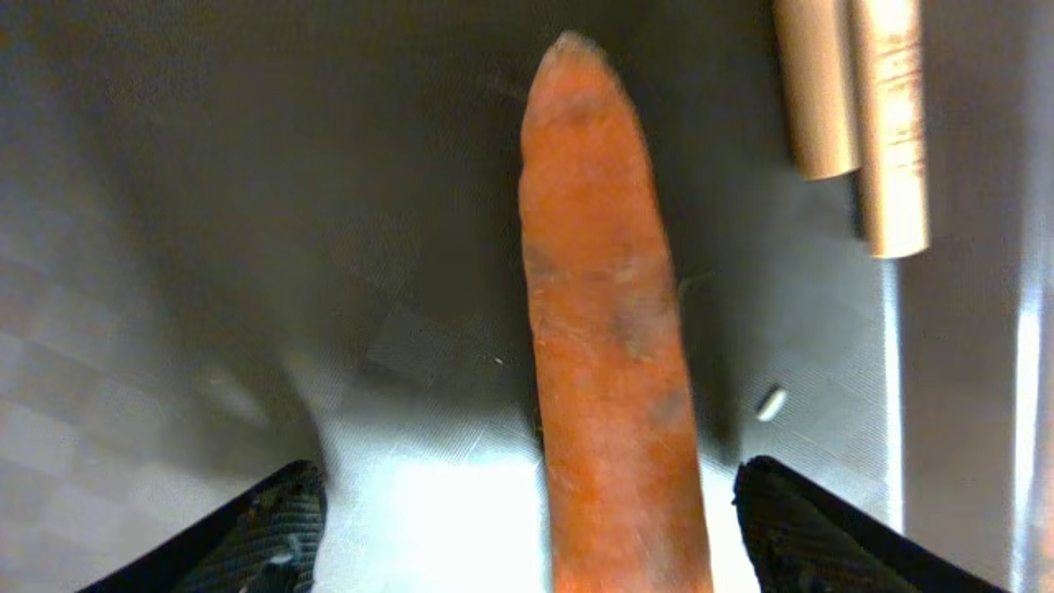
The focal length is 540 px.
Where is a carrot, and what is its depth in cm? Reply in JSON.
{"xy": [628, 519], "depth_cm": 8.1}
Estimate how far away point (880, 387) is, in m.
0.098
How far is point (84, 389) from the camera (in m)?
0.092
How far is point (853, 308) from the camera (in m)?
0.093
